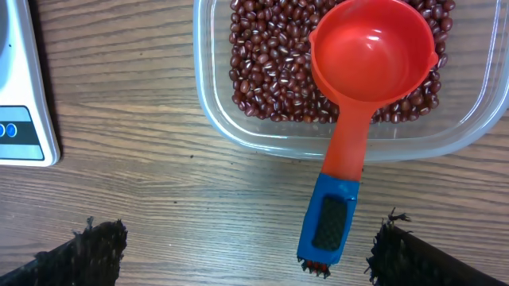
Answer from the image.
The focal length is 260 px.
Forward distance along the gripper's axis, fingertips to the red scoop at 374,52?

3.6 in forward.

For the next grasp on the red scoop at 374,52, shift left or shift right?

Confirmed: right.

